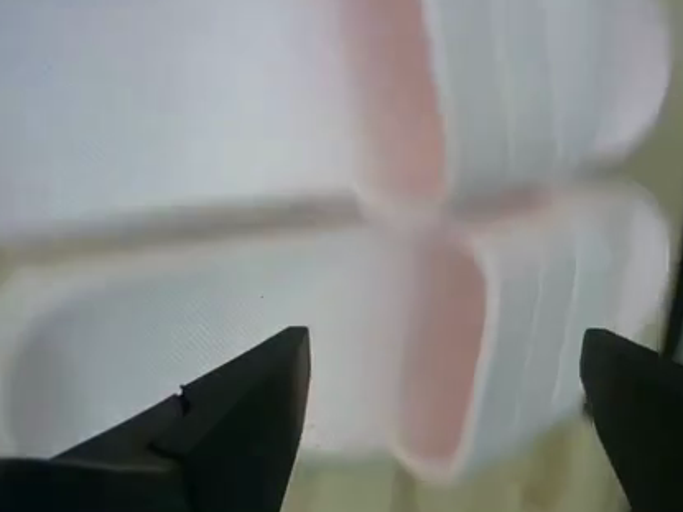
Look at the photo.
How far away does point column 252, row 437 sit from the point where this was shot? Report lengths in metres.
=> 0.077 metres.
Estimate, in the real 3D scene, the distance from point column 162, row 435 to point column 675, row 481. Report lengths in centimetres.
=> 7.0 centimetres.
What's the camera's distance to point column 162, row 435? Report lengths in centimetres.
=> 6.5 centimetres.
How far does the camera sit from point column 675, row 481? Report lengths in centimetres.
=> 7.1 centimetres.
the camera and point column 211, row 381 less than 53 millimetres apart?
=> No.
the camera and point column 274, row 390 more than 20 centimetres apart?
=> No.
